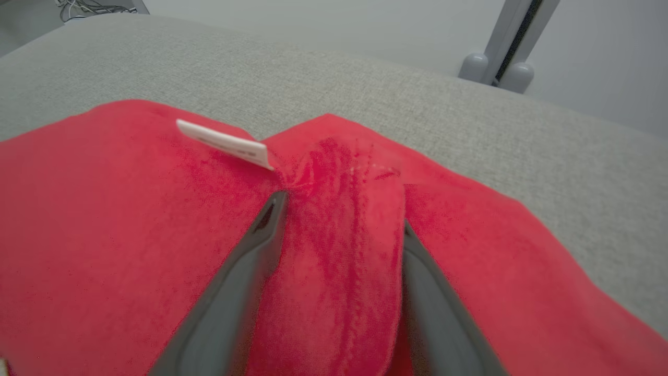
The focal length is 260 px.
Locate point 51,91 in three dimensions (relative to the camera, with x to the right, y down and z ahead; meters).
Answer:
(-0.254, -0.084, 0.216)

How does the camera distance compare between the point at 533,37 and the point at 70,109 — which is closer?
the point at 70,109

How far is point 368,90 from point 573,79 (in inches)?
14.42

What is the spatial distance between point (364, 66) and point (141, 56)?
0.725 ft

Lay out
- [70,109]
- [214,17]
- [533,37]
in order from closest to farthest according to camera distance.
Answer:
[70,109] < [533,37] < [214,17]

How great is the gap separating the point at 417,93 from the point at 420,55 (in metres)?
0.291

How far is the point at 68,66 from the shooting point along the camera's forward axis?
243 millimetres

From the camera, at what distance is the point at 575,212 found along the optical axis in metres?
0.137

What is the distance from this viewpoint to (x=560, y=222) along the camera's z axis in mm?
133

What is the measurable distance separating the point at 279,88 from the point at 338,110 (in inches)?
2.23

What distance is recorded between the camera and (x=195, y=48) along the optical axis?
25.7 cm

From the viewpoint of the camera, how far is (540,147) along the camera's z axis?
170mm

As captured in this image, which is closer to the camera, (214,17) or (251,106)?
(251,106)

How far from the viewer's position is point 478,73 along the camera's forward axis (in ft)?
1.375

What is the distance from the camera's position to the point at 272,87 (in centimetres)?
20.9

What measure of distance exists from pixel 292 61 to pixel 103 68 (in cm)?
18.3

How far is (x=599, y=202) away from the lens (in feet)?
0.466

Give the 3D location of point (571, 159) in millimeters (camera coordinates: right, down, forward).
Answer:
(158, -16, 163)

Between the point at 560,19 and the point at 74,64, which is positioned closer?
the point at 74,64

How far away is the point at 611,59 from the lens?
31.9 cm

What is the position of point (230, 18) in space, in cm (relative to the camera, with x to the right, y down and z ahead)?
(-23.9, -38.9, 58.7)

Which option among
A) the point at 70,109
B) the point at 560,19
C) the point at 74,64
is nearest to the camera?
the point at 70,109

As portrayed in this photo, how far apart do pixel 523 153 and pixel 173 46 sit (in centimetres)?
33.1
